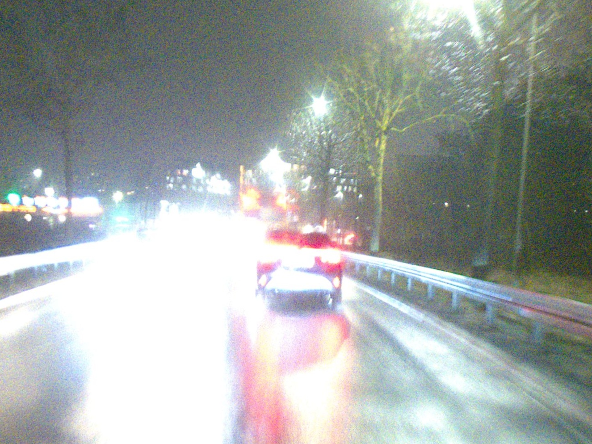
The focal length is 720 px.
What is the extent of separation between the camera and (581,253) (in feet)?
103

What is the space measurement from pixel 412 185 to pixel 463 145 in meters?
17.4

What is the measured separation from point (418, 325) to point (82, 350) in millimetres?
5167

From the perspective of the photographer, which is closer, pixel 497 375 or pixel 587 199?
pixel 497 375

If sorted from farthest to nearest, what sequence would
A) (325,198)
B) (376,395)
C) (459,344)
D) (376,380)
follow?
(325,198) → (459,344) → (376,380) → (376,395)

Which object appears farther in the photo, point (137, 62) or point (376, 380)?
point (137, 62)

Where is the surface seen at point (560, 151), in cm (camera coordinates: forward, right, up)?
(4045, 1507, 384)

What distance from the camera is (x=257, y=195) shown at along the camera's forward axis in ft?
111

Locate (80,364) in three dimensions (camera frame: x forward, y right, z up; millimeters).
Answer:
(8036, -2370, -1499)

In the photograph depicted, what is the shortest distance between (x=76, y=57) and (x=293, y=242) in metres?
14.7

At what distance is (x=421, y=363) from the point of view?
8.07 metres

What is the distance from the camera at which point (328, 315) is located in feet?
42.6

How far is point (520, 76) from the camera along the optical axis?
1578 centimetres

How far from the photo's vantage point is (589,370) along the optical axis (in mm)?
7527

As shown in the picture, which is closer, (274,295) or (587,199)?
(274,295)

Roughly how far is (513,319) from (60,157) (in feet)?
60.2

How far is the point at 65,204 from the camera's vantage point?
25.2 metres

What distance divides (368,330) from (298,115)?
28838 millimetres

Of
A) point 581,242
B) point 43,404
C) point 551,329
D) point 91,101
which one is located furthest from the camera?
point 581,242

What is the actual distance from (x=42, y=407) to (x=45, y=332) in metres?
4.59

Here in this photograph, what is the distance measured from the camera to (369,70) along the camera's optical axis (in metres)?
24.8

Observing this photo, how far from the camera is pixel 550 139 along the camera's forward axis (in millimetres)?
42136

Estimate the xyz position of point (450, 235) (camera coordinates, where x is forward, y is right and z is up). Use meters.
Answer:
(41.64, 9.00, -0.75)
